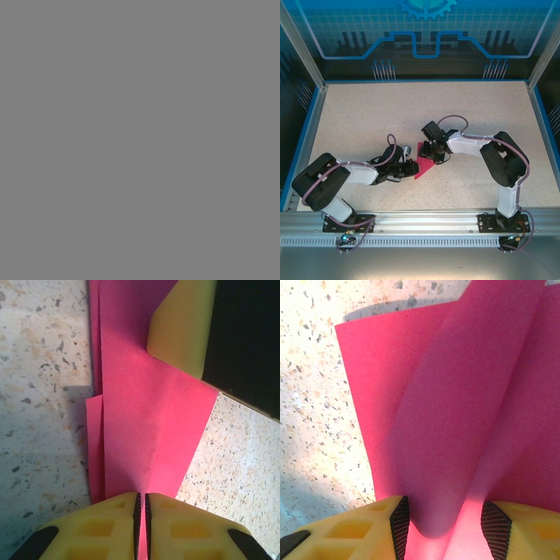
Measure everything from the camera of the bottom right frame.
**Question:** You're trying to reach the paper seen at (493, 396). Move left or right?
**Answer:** right

